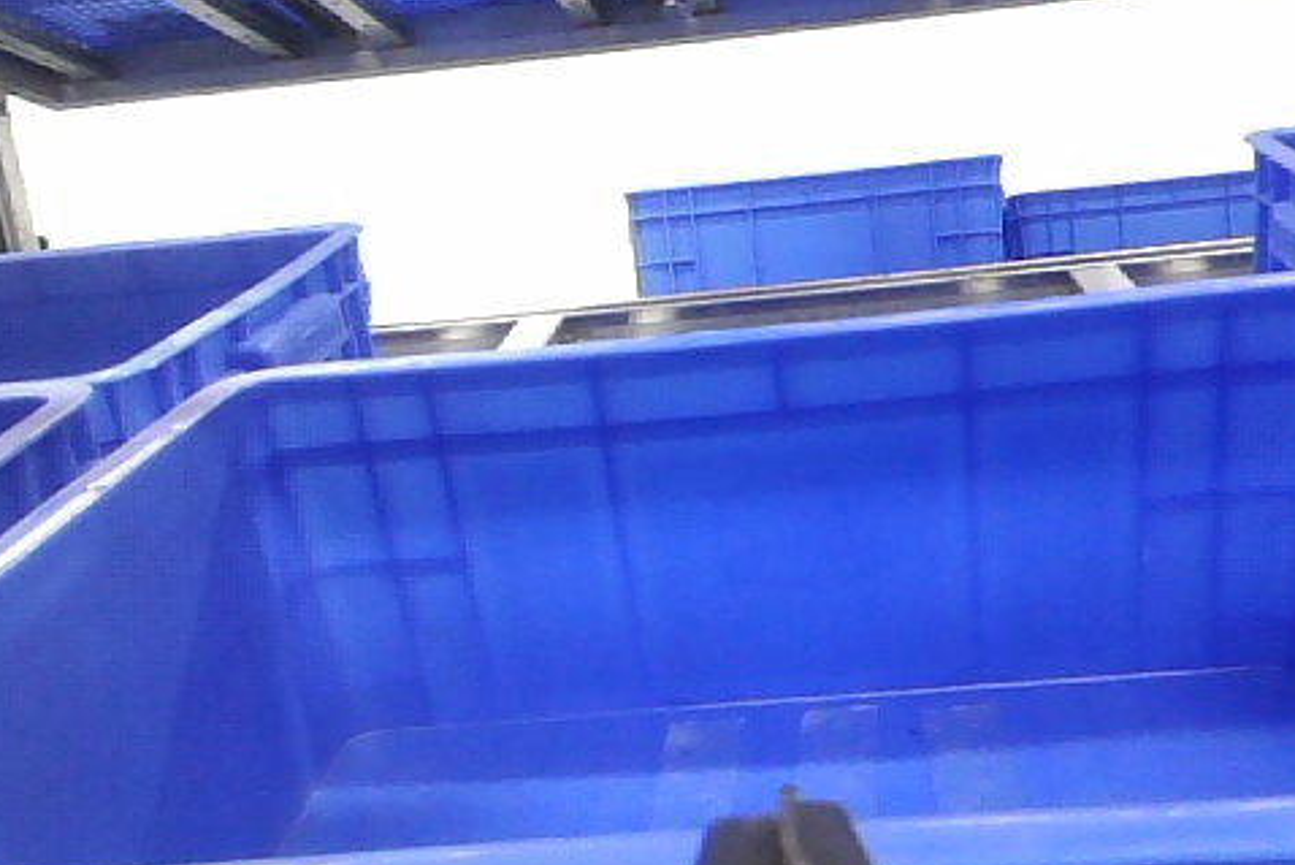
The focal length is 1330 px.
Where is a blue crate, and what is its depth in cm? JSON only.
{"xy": [933, 212], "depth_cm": 150.1}
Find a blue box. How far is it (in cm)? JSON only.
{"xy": [1179, 616], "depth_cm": 53.5}
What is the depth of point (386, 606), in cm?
54.5
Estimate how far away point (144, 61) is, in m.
2.036
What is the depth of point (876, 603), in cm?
53.6
